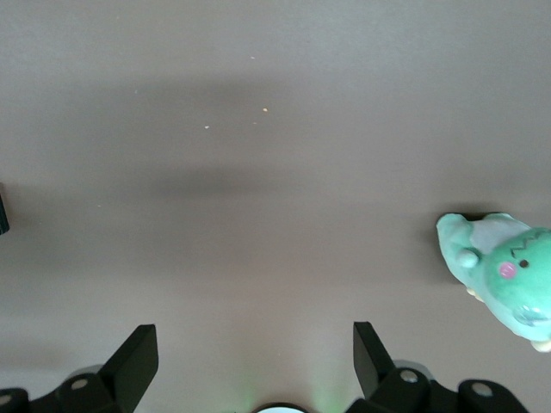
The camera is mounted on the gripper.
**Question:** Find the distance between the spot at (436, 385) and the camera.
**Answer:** It's 10.7cm away.

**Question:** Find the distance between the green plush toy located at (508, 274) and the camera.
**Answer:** It's 34.3cm away.

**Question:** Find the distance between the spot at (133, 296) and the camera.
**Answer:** It's 55.9cm away.

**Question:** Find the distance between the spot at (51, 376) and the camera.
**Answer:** It's 64.8cm away.

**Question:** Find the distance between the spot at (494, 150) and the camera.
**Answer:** It's 43.5cm away.

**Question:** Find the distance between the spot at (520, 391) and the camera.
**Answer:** It's 61.2cm away.

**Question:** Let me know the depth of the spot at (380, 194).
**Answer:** Estimated at 46.7cm.

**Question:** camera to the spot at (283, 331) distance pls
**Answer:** Maybe 57.7cm.

